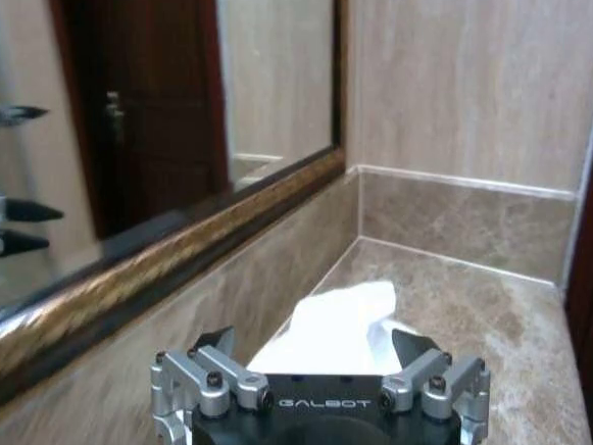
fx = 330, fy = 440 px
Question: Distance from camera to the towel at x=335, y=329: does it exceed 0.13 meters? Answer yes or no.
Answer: yes

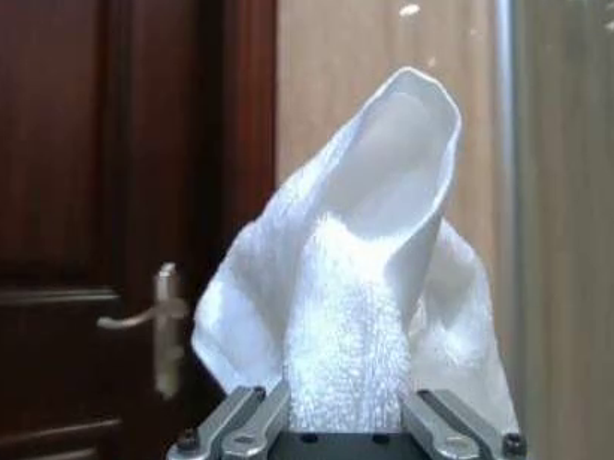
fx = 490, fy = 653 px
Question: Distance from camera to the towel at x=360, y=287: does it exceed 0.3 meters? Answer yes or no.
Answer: no

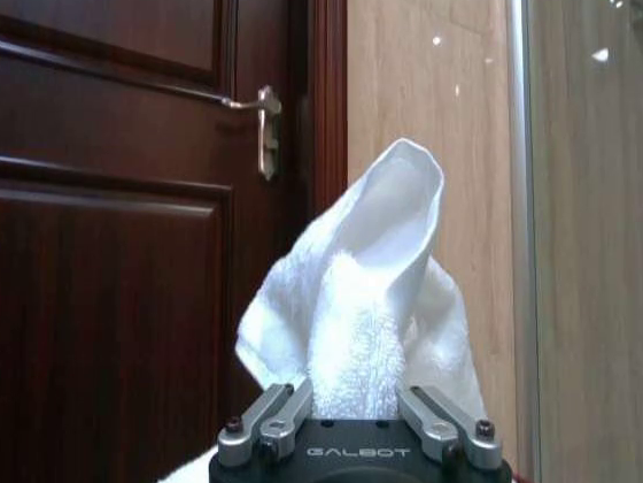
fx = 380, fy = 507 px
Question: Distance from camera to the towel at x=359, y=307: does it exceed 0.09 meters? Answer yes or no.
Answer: yes

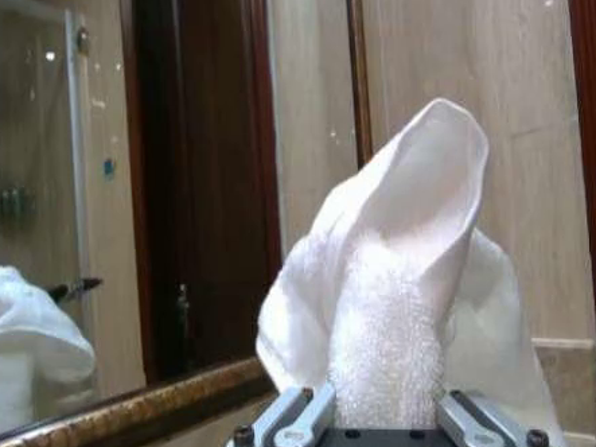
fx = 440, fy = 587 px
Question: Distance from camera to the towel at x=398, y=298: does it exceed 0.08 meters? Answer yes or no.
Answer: yes

